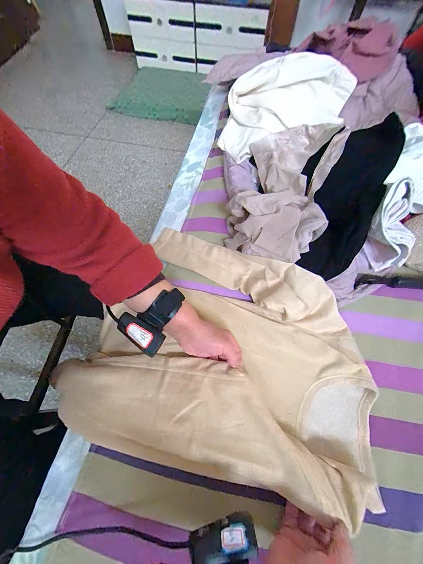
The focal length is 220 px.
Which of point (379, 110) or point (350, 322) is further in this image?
point (379, 110)

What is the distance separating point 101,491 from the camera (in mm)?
311

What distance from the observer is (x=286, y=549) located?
248 millimetres

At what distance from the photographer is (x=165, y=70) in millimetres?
1911

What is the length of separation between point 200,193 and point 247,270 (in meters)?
0.262

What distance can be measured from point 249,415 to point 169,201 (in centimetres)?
54.2

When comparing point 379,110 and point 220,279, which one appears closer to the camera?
point 220,279

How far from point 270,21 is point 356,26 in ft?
5.597

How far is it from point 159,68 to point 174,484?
2.744 m

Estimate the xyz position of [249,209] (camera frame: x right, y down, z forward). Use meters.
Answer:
(0.070, -0.134, 0.407)

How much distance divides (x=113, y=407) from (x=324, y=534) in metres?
0.327

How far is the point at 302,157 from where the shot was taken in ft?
1.661

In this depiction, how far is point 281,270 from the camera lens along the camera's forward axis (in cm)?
42.7

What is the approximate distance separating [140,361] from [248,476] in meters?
0.231

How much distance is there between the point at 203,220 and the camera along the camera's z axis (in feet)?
1.762

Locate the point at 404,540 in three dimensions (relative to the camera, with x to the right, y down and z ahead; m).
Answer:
(0.266, 0.355, 0.305)

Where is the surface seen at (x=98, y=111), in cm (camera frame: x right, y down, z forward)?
(-89.4, -134.5, 175.2)

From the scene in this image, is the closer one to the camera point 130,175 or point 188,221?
point 188,221

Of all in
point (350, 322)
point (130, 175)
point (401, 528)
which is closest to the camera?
point (401, 528)

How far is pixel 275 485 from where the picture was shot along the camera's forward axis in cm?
30.4

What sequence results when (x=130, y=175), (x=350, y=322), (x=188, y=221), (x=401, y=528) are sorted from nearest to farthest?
(x=401, y=528), (x=350, y=322), (x=188, y=221), (x=130, y=175)

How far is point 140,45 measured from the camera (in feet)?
6.244

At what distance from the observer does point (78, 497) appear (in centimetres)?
30.8
